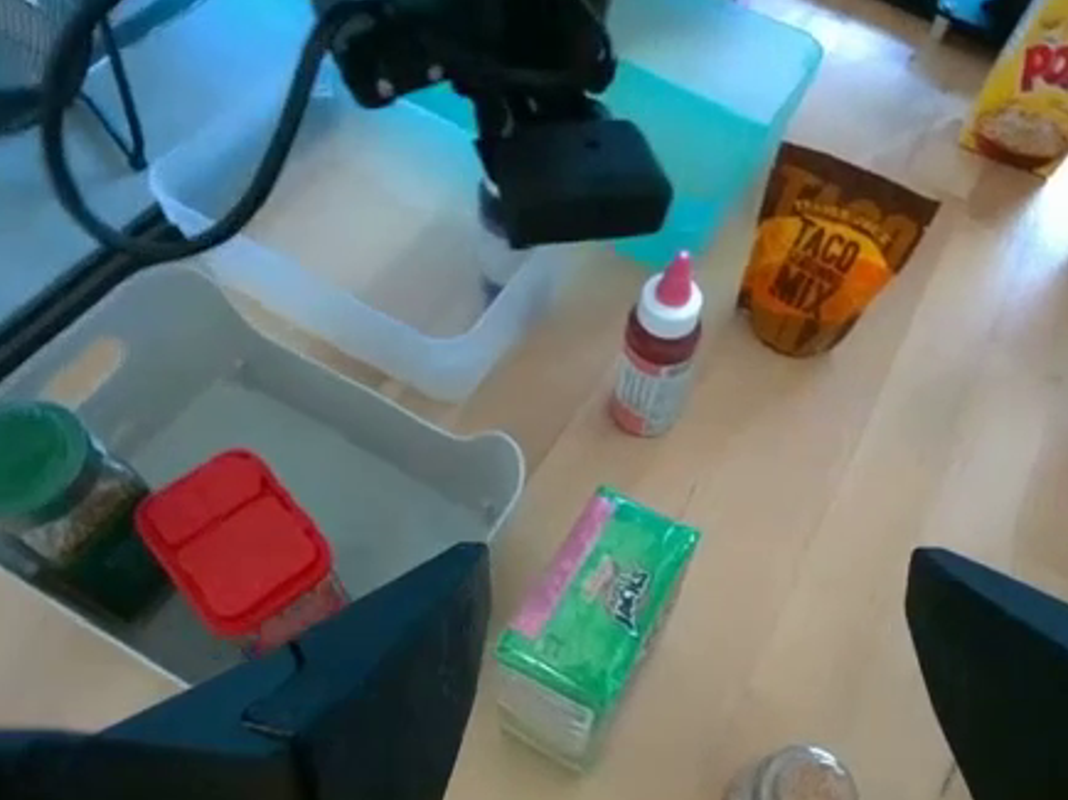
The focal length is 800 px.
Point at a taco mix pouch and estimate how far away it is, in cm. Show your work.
Location: (842, 222)
Edges: (755, 232), (884, 287)
Size in the image = sqrt((884 - 755)**2 + (287 - 232)**2) = 140 px
Actual size ~ 7.2 cm
Depth = focal length * actual size / size in the image = 800 * 7.2 / 140 = 41.1 cm
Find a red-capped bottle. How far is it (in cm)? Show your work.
Location: (668, 313)
Edges: (627, 336), (694, 350)
Size in the image = sqrt((694 - 627)**2 + (350 - 336)**2) = 68 px
Actual size ~ 3.1 cm
Depth = focal length * actual size / size in the image = 800 * 3.1 / 68 = 36.5 cm
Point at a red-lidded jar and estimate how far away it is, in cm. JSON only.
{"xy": [239, 547], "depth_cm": 28.3}
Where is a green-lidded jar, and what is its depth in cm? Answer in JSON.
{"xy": [38, 483], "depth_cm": 25.7}
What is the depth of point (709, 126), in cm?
55.6
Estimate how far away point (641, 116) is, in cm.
55.2
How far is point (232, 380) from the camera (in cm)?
40.2
